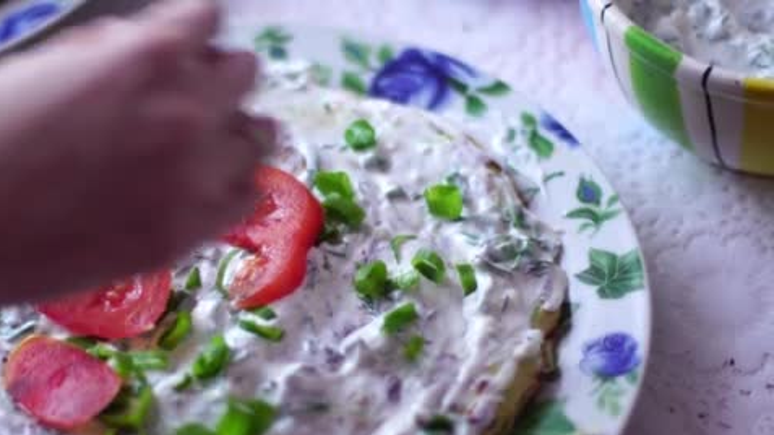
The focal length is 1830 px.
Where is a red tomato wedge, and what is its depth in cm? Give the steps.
Location: (275, 239)
Endpoints: (253, 307), (292, 176)
Apparent size = √((292 - 253)² + (307 - 176)²) = 137 px
True size ≈ 4.8 cm
Depth = focal length × true size / apparent size = 1830 × 4.8 / 137 = 64.1 cm
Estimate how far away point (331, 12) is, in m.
0.83
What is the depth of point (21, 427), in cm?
59.7
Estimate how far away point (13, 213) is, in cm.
47.5
